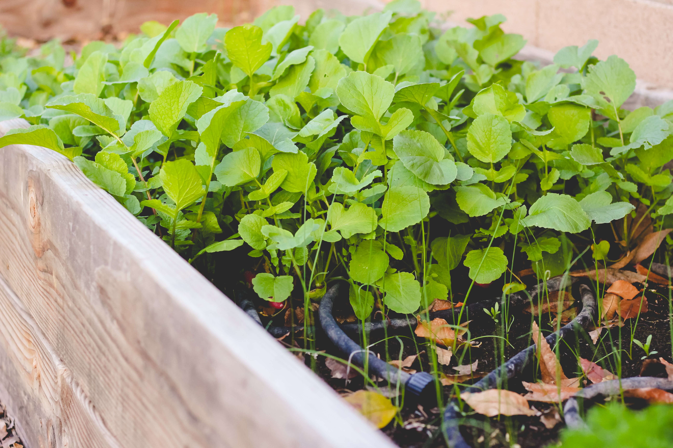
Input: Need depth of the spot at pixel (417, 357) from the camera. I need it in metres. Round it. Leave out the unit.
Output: 0.76
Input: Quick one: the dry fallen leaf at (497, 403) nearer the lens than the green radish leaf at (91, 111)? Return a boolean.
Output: true
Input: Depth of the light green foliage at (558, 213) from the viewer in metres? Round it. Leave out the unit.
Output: 0.76
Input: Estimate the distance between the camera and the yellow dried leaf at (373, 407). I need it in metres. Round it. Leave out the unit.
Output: 0.66
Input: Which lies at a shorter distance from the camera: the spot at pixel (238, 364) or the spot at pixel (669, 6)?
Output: spot at pixel (238, 364)
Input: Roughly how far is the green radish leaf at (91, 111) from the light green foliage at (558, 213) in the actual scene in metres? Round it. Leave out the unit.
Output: 0.47
